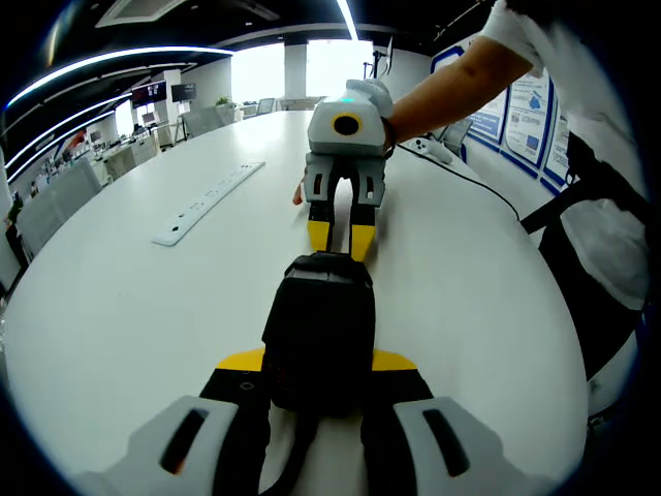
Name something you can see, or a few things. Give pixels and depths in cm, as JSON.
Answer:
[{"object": "case", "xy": [321, 331], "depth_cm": 8.1}]

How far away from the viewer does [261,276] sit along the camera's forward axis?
198 mm

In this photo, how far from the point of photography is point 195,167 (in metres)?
0.448

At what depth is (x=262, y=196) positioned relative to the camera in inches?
12.53

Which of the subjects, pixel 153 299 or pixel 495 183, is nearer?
pixel 153 299

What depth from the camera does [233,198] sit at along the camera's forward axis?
314 millimetres

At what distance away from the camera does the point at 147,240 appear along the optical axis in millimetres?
233

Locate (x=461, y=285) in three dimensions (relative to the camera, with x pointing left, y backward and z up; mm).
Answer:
(-144, -194, -37)

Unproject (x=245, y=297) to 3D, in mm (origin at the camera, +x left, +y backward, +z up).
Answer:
(69, -179, -41)

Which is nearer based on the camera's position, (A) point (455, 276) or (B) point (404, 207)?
(A) point (455, 276)

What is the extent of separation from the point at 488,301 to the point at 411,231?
130mm

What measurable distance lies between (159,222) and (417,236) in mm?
373

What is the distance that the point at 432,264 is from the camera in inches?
8.58

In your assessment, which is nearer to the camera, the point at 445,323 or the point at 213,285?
the point at 445,323

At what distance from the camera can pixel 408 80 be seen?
3.758 metres

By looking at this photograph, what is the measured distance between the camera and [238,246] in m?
0.229

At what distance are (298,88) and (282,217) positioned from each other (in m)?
5.995

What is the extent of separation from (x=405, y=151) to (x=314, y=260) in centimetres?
63.7
